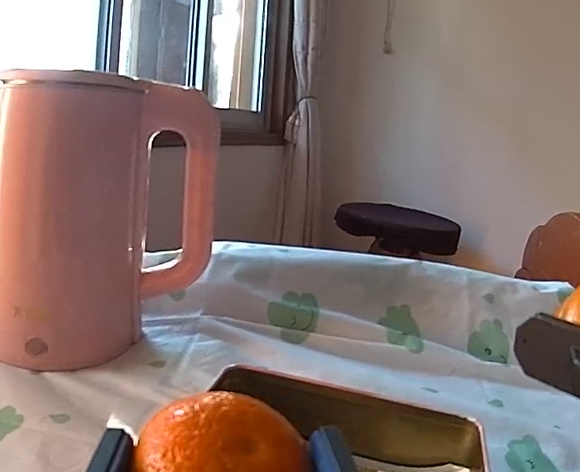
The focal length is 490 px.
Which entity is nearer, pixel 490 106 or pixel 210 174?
pixel 210 174

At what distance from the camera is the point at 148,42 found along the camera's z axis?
5.188 ft

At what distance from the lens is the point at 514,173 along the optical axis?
2362 mm

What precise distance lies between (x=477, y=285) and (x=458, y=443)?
24.5cm

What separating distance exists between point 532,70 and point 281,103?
135.2 centimetres

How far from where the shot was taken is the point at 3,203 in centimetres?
29.1

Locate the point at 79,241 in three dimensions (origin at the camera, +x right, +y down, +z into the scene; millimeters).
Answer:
(-146, 1, 315)

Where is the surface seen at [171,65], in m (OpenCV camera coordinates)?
(-0.430, -0.667, 1.736)

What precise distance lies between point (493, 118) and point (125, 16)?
1855 millimetres

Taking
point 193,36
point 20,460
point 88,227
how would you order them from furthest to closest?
1. point 193,36
2. point 88,227
3. point 20,460

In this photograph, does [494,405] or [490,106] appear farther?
[490,106]

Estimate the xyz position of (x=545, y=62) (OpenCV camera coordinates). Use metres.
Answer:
(1.366, -0.958, 2.197)

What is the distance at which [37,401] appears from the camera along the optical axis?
0.267 metres

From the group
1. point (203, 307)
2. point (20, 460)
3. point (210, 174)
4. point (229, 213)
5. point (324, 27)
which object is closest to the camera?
point (20, 460)

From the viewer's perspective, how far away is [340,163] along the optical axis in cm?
268.2

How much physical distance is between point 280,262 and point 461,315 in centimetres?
18.2

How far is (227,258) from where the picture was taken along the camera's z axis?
45.5 cm

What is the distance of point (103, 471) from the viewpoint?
0.085 metres

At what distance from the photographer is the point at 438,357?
0.389 metres

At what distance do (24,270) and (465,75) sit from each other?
253.1 cm

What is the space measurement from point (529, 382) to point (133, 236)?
357mm

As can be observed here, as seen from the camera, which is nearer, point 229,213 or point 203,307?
point 203,307

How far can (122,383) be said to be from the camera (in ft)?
1.015
